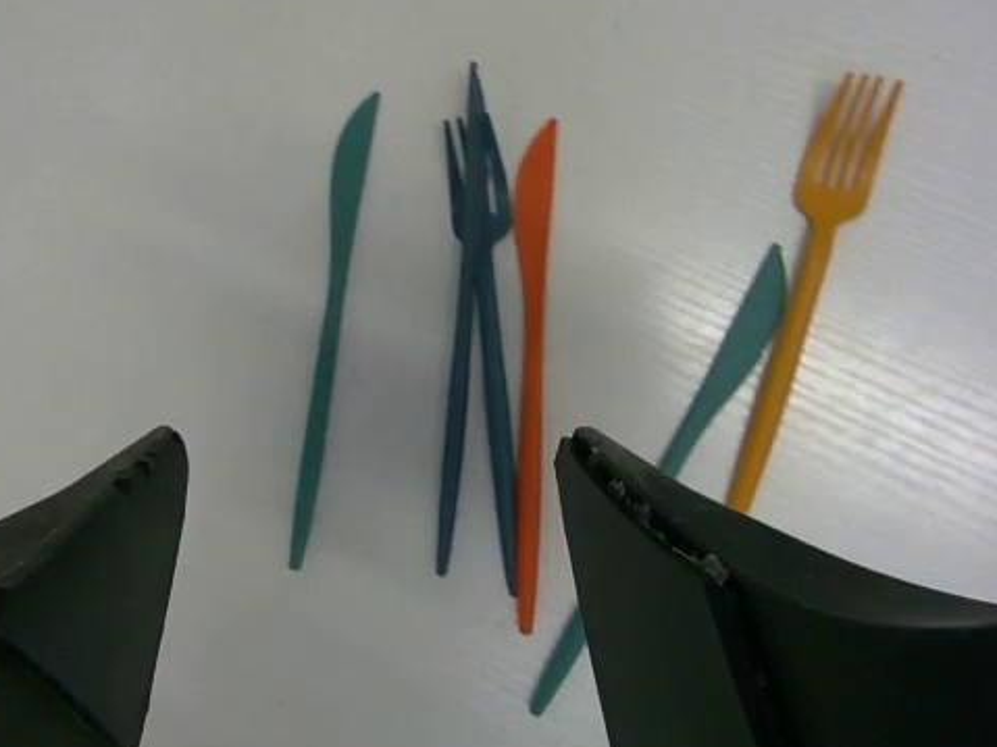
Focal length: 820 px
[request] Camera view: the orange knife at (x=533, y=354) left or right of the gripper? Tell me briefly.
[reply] Right, judging by the image.
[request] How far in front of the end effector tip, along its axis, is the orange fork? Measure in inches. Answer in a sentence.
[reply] That'd be 4.5 in.
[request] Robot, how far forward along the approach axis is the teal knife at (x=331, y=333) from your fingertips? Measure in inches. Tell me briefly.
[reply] Around 5.0 in to go.
